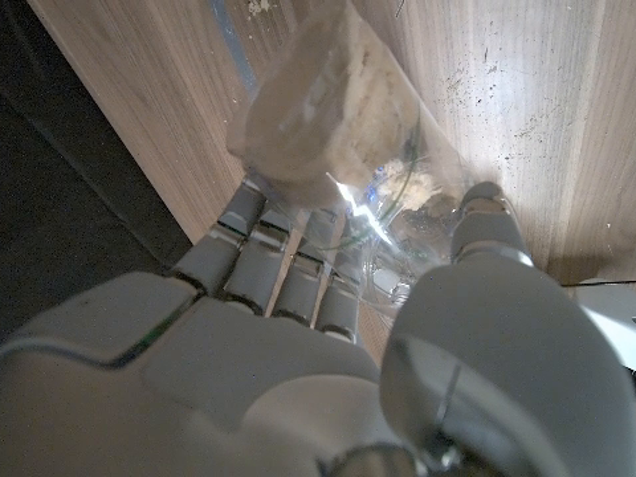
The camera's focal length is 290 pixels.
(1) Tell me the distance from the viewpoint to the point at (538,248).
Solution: Approximately 0.405 m.
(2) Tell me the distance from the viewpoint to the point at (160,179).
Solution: Approximately 0.514 m.
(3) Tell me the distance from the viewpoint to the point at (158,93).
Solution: Approximately 0.422 m.
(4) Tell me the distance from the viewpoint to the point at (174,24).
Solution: Approximately 0.364 m.
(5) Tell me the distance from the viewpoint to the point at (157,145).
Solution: Approximately 0.475 m.
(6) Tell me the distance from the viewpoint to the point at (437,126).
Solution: Approximately 0.351 m.
